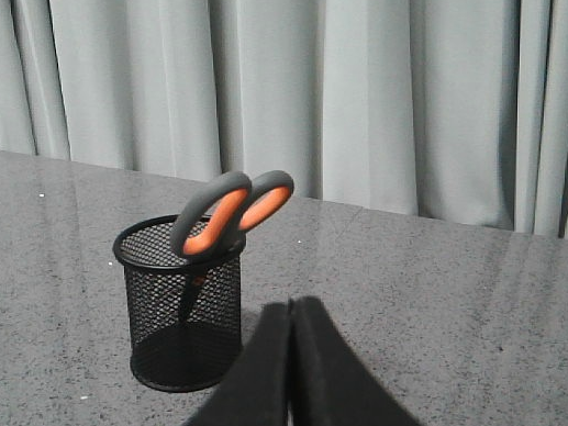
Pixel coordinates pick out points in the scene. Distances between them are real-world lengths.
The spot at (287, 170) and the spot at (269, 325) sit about 0.640 metres from each other.
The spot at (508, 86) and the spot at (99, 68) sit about 0.559 metres from each other.
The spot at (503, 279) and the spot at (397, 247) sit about 0.113 metres from each other.
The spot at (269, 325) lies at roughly 0.100 metres from the camera.
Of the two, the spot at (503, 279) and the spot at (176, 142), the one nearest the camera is the spot at (503, 279).
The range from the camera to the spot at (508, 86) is 0.609 metres.
